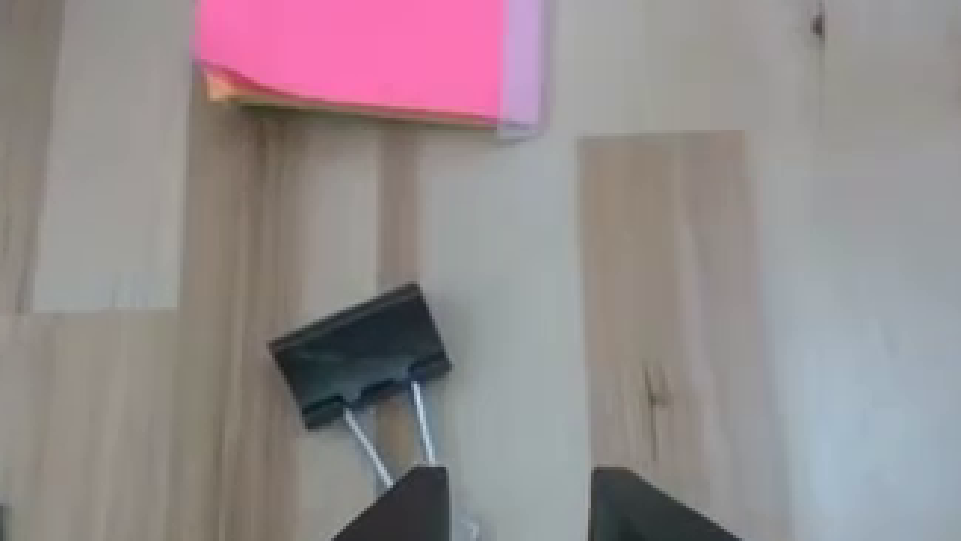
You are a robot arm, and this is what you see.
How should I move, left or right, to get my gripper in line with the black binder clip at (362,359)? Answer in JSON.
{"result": "left"}
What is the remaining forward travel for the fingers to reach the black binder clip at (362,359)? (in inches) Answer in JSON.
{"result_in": 3.3}
